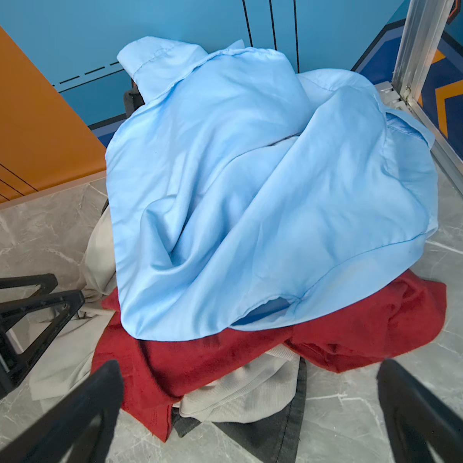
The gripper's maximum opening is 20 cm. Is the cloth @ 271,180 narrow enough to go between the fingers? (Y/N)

N

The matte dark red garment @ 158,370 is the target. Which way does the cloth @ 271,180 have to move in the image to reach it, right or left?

left

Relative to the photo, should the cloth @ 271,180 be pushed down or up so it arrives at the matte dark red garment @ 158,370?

down

